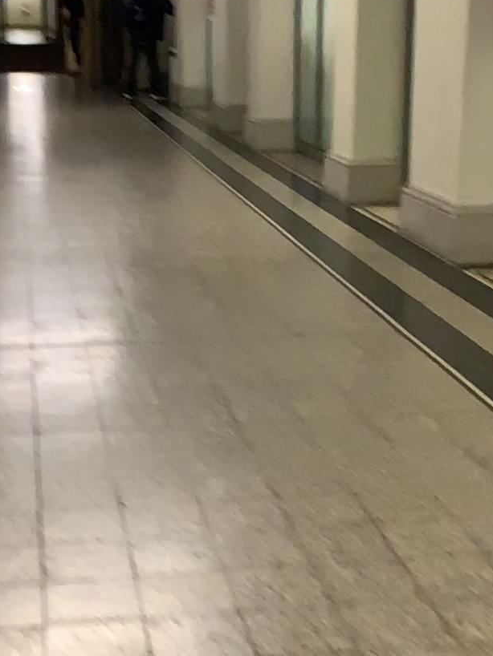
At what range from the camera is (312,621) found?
8.65 feet

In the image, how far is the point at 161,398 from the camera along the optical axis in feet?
13.4

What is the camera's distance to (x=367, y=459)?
3570 millimetres

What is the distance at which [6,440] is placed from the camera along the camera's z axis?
368cm

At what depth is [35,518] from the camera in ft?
10.3

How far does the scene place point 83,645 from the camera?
2521mm

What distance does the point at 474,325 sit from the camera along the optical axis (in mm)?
4935

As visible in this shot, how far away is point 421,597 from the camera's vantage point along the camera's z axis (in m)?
2.75

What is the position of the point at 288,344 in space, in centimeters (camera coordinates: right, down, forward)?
(15, 6, 469)

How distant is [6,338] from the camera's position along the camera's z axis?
4.71 m
